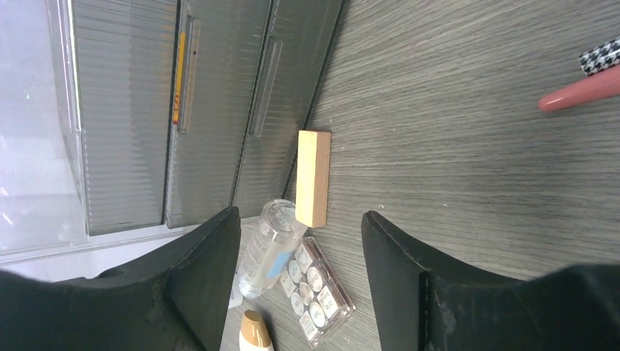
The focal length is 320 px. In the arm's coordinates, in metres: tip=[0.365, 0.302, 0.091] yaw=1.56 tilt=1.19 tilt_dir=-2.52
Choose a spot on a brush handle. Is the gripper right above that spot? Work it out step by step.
Brush handle: pixel (595, 88)
Going straight down, the gripper lands at: (404, 206)
Gap right in the picture ≈ 0.089 m
Gap up in the picture ≈ 0.052 m
Picture right, in the arm's axes = (cos(yaw), sin(yaw)) = (cos(1.56), sin(1.56)) = (0.011, 1.000)
Picture up, in the arm's axes = (-sin(yaw), cos(yaw)) = (-1.000, 0.011)
Move = gap right × picture right + gap up × picture up = 0.089 × (0.011, 1.000) + 0.052 × (-1.000, 0.011) = (-0.051, 0.090) m
New position = tip + move = (0.365, 0.302) + (-0.051, 0.090) = (0.314, 0.392) m
Distance to move = √((-0.051)² + 0.090²) = 0.103 m
Lined up (within 0.02 m)? 0.103 ≥ 0.02, so no
